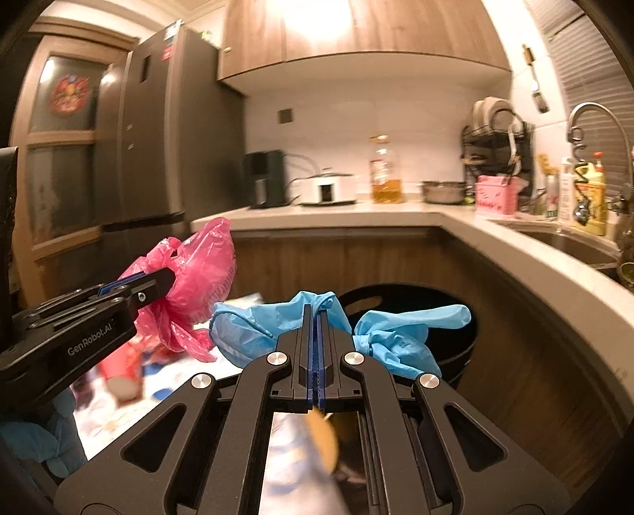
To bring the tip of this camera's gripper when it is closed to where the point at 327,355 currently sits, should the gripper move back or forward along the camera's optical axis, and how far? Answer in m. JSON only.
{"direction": "back", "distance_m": 0.044}

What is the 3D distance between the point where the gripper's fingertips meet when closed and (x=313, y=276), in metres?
0.776

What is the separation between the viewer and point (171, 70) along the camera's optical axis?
0.650 m

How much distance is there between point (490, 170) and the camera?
3.103 ft

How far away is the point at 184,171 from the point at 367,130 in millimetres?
972

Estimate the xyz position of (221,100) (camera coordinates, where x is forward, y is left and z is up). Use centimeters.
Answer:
(104.0, 49.9, 81.8)

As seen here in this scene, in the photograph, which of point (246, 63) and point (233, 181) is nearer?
point (246, 63)

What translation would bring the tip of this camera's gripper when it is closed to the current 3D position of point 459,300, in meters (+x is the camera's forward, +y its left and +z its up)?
(0.197, -0.229, -0.041)

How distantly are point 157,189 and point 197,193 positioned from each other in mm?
199

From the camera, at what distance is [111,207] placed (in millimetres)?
897

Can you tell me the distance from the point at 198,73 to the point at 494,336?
1448 millimetres

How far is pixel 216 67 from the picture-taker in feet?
3.064

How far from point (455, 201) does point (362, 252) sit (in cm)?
58.0

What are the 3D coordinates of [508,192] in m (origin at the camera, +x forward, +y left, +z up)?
(0.553, -0.606, 0.186)

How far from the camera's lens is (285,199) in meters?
1.235

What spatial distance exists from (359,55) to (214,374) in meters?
1.249

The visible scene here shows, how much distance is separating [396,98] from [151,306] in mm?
1461

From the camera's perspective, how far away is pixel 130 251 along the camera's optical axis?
3.039 feet

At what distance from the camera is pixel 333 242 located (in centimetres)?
85.3

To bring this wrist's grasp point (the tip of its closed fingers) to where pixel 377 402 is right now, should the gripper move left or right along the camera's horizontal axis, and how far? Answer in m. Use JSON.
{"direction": "right", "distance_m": 0.018}

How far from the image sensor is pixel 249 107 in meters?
1.298

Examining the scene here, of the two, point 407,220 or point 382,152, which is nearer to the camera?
point 407,220

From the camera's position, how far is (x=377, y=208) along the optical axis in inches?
34.87

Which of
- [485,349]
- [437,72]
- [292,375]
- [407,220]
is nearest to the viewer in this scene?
[292,375]

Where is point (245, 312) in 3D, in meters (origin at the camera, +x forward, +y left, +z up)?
(0.122, 0.036, -0.032)

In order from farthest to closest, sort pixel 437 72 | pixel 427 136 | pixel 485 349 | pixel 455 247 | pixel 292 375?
pixel 427 136
pixel 437 72
pixel 455 247
pixel 485 349
pixel 292 375

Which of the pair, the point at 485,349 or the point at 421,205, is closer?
the point at 485,349
